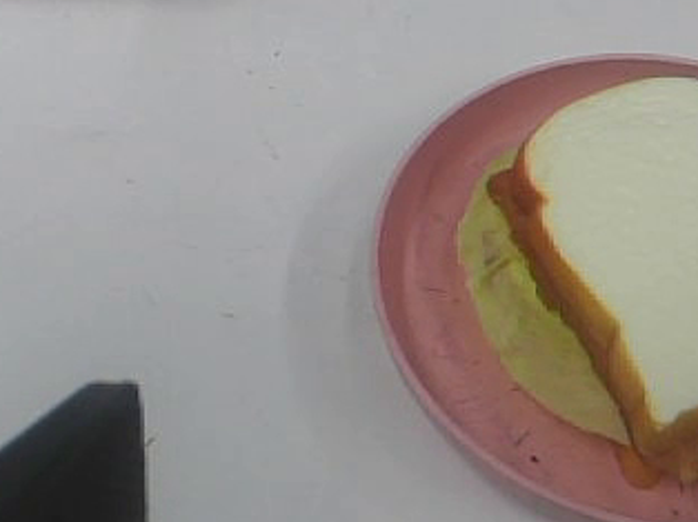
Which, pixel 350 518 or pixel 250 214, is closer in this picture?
pixel 350 518

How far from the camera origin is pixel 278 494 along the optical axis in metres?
0.382

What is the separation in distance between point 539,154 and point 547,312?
57mm

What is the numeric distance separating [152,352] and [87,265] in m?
0.050

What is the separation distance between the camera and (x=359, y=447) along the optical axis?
39.0 centimetres

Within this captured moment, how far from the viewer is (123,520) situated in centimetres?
11.6

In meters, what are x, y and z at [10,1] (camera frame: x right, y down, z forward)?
(-0.160, -0.125, 0.543)

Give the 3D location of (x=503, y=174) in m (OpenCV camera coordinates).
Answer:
(0.057, -0.032, 0.407)

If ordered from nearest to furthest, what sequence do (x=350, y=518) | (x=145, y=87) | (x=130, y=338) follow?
(x=350, y=518)
(x=130, y=338)
(x=145, y=87)

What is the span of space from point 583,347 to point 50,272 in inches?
8.17

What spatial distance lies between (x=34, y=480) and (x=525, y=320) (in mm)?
303

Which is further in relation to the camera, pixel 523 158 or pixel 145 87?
pixel 145 87

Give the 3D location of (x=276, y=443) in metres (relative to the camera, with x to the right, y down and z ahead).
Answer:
(-0.024, 0.062, 0.393)

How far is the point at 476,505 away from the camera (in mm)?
374

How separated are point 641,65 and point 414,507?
209 mm

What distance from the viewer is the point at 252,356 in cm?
41.5

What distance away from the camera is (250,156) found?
1.552 feet

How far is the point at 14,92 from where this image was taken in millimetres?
505

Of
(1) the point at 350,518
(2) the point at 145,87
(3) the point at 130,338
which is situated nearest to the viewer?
(1) the point at 350,518

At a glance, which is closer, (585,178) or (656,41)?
(585,178)

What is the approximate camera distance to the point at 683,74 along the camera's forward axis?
45.8 centimetres

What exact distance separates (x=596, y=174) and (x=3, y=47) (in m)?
0.289

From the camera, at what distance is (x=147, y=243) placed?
1.475 feet
